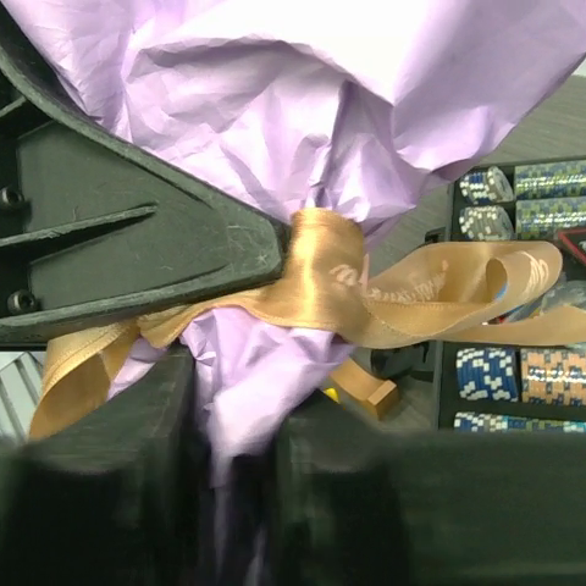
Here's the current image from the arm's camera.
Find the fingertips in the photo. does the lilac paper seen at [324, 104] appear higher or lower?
Higher.
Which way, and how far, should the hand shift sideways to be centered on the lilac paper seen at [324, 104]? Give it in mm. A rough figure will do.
21 mm to the right.
